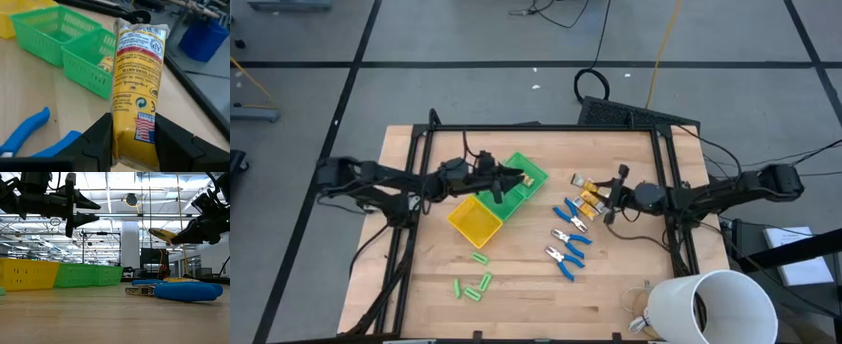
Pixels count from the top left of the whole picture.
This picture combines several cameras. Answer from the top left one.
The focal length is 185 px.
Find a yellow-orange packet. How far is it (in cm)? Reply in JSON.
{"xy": [137, 96], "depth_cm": 9.3}
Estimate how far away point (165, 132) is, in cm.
7.9
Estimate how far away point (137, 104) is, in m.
0.09
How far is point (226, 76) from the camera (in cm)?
308.1
